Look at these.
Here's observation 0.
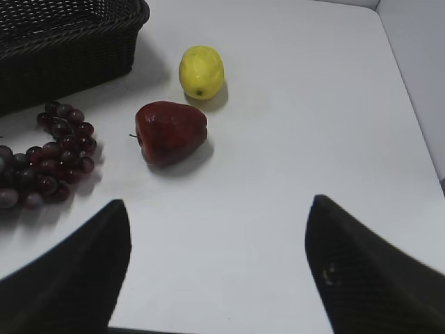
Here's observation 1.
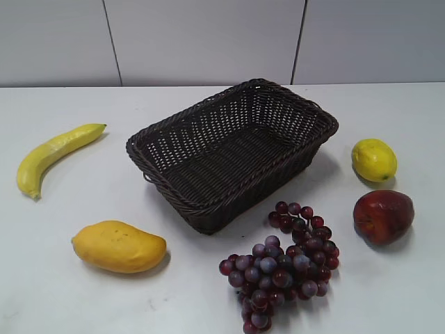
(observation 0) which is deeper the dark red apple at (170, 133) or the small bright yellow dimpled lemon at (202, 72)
The small bright yellow dimpled lemon
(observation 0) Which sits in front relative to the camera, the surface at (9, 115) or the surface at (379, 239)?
The surface at (379, 239)
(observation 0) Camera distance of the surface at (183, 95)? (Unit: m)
0.476 metres
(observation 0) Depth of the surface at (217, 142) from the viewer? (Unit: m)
0.431 metres
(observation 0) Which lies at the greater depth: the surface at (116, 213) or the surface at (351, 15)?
The surface at (351, 15)
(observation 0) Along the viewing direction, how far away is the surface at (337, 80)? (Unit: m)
0.518 metres
